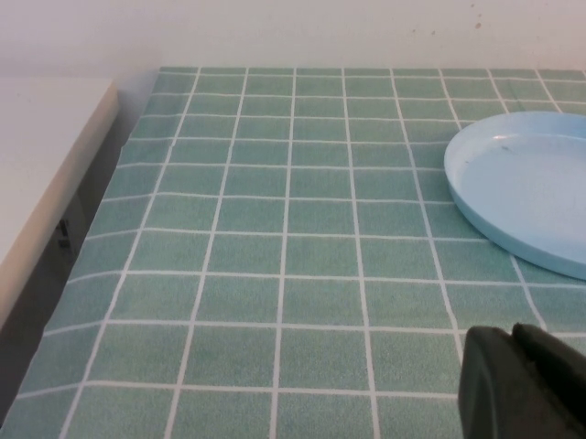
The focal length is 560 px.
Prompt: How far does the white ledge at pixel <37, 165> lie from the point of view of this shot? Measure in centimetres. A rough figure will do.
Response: 44 centimetres

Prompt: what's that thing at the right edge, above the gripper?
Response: It's a light blue round plate or shallow dish, partly cut off by the frame.

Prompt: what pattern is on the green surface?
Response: It has a grid of pale lines, like square tiles with light grout.

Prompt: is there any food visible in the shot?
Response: No, there's no food in view.

